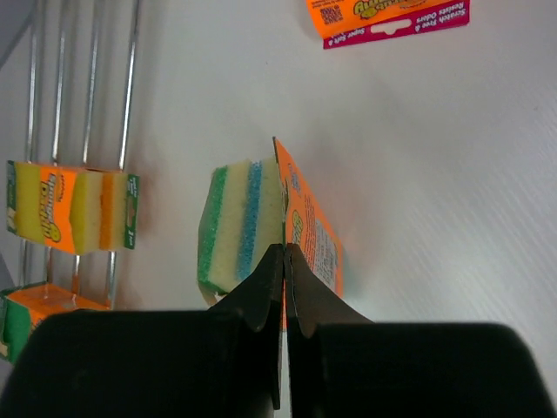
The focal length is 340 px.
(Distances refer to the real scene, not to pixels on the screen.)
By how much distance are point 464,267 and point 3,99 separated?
560 mm

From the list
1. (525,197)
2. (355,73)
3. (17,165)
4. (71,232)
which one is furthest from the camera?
(17,165)

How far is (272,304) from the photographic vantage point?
84 mm

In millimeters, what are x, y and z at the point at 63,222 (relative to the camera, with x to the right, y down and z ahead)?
(-180, 11, 276)

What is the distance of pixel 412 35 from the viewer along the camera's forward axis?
23.7 cm

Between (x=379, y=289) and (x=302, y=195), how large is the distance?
0.397 ft

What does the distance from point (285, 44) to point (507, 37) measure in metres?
0.15

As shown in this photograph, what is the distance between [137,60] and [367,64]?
0.758ft

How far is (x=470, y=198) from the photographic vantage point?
230 millimetres

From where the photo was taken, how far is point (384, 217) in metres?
0.25

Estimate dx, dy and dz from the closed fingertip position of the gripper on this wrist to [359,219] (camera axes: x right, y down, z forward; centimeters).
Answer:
(5.7, -1.1, 11.2)

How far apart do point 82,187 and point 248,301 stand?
25.1 centimetres

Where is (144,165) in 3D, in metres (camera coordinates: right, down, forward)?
(-0.141, -0.044, 0.344)

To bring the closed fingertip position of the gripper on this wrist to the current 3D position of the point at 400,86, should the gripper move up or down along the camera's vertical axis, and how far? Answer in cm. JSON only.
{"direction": "up", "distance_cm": 10.7}

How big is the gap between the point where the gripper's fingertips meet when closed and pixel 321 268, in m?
0.06

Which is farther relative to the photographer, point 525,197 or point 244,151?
point 244,151

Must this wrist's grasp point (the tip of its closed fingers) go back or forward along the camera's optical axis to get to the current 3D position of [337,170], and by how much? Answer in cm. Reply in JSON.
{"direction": "forward", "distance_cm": 11.6}

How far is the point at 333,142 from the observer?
0.869ft

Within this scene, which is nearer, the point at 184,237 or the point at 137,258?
the point at 184,237

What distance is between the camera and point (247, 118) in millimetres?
293

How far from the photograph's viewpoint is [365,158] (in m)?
0.26

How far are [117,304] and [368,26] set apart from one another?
36.7 cm

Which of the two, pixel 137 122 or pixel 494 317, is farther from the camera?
pixel 137 122

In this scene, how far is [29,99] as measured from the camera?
1.313ft

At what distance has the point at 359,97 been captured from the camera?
25.5cm

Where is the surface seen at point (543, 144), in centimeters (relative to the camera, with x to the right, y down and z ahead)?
(16.4, -4.1, 21.1)

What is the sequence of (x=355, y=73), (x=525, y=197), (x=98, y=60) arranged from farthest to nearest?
1. (x=98, y=60)
2. (x=355, y=73)
3. (x=525, y=197)
